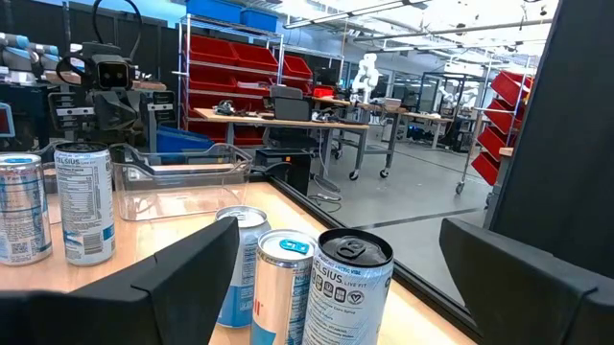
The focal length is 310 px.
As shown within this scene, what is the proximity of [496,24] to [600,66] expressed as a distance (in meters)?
4.570

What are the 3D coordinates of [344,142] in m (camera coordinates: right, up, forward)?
(0.493, 0.432, 4.153)

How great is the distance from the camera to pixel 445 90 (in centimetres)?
518.9

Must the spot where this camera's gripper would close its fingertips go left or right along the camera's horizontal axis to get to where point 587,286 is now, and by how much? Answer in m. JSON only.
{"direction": "right", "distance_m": 0.045}

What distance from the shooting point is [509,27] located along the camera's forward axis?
458.8 centimetres

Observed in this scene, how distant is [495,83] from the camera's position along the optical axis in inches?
111.36

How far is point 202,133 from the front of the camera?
3.898 meters

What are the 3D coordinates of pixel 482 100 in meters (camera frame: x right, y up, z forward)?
(2.753, 1.180, 4.881)

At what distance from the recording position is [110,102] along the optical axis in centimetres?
46.3

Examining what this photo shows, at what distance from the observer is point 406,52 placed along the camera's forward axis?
530.1 centimetres

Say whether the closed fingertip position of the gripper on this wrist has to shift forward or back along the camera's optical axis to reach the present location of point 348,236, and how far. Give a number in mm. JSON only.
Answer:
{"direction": "forward", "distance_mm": 134}

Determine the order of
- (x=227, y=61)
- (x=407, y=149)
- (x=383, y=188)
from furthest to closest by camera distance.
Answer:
(x=407, y=149), (x=227, y=61), (x=383, y=188)

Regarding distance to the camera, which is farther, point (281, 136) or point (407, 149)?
point (407, 149)

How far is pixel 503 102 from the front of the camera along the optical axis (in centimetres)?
282.3

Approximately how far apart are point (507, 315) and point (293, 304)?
20.8 cm

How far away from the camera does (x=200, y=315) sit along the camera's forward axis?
8.0 centimetres

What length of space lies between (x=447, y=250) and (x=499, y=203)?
1342mm

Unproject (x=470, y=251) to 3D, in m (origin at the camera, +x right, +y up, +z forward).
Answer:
(0.046, -0.022, 0.088)

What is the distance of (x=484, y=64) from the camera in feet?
16.651

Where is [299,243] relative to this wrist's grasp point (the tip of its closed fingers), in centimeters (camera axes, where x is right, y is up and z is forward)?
(-1.7, -4.0, 15.5)

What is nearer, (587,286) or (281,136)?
(587,286)

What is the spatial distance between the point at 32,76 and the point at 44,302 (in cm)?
414.7

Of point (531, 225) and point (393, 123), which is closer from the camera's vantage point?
point (531, 225)

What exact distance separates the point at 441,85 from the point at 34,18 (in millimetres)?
5894

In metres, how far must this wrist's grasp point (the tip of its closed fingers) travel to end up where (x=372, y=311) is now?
0.134

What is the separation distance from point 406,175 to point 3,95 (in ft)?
14.231

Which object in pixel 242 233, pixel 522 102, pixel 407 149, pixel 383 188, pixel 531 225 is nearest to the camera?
pixel 242 233
